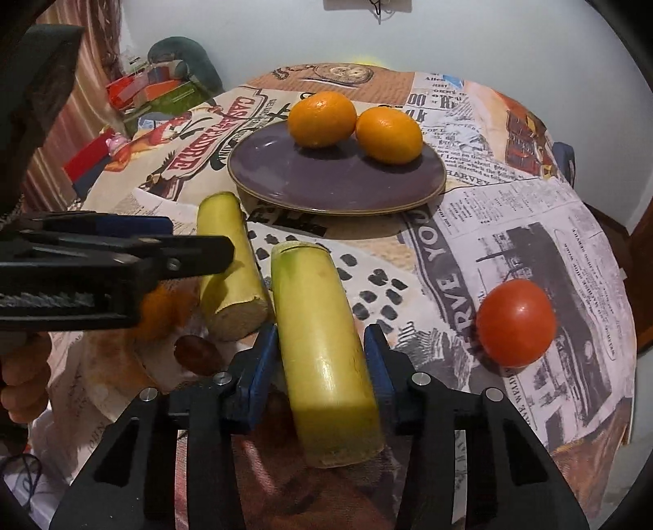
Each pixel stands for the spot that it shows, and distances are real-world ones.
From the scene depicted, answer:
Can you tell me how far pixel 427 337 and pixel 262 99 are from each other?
46.5 cm

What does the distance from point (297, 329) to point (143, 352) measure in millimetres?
107

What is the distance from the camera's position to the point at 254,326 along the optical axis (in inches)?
5.16

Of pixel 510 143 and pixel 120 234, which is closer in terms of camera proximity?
pixel 120 234

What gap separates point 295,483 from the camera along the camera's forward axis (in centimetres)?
8.8

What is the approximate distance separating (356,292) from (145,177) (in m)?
0.300

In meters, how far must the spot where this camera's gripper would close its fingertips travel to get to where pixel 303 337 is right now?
0.029

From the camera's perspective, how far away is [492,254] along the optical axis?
0.151m

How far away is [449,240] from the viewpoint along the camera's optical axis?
16.4cm

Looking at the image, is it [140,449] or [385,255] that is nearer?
[140,449]

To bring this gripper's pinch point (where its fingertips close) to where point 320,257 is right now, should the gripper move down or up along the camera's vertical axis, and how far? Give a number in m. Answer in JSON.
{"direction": "up", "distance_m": 0.043}

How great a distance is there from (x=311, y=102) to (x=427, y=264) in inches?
6.75

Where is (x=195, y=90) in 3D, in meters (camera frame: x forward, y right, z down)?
(1.117, -0.758, -1.099)

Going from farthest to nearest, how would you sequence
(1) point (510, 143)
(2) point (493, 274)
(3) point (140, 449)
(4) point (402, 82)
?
(4) point (402, 82) → (1) point (510, 143) → (2) point (493, 274) → (3) point (140, 449)

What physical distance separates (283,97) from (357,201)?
35.1cm

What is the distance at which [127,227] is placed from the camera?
4.80 inches

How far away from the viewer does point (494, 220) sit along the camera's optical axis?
0.167m

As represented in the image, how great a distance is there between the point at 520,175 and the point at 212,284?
309mm

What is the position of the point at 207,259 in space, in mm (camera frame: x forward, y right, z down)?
(106, -50, -5)

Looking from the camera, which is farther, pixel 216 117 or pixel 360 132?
pixel 216 117

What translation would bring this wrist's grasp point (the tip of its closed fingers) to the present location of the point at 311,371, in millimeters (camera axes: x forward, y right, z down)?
(-35, -4, 3)

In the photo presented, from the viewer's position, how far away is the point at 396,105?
33.8 cm

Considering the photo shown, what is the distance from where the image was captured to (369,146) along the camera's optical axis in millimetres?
201

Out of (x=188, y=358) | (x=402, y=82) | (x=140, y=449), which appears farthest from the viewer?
(x=402, y=82)

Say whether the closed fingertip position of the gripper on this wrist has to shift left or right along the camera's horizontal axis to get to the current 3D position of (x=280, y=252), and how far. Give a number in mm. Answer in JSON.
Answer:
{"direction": "left", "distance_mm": 21}

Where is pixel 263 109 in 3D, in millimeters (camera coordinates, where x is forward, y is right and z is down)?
(362, -96, -276)

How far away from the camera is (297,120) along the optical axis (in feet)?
0.655
